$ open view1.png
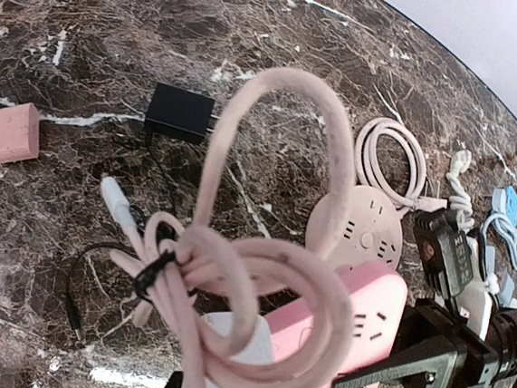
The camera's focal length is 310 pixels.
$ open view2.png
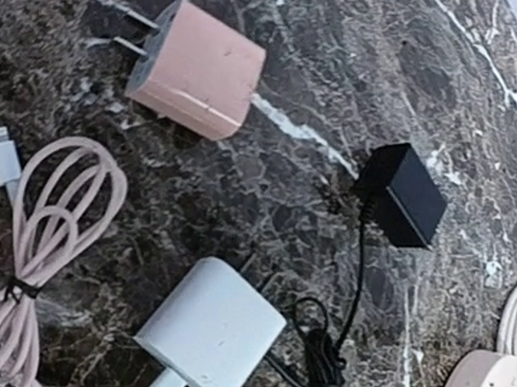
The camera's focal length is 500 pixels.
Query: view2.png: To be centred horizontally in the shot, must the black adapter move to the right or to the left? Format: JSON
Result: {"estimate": "left"}
